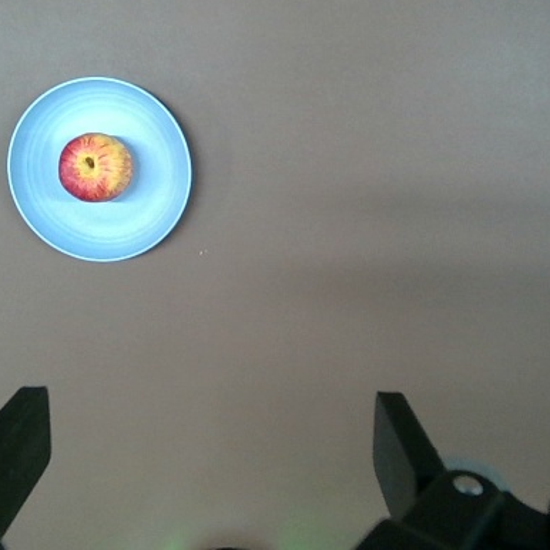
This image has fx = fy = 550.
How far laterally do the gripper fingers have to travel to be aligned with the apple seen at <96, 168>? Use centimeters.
Estimate: 14.3 cm left.
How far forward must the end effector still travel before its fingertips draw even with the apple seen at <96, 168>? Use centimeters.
Approx. 39.9 cm.
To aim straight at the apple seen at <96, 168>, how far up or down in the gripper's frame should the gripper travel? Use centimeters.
I'd say 7.3 cm up.
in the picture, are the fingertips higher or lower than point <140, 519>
In the picture, the fingertips appear higher than point <140, 519>.
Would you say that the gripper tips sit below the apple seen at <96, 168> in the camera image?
Yes.
